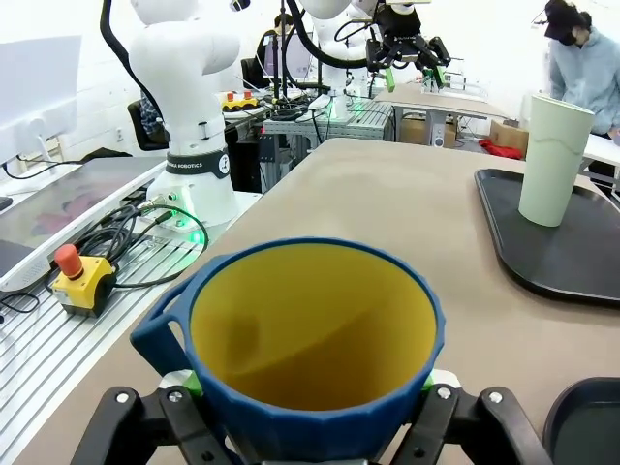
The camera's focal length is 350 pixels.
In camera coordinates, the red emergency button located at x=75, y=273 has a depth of 42.4 centimetres.
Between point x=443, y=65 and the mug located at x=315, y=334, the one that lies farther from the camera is point x=443, y=65.
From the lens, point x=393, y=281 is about 12.0 centimetres away.
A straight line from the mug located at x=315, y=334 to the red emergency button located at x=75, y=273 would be 44.2 centimetres long.
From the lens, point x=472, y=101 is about 159.2 centimetres away.
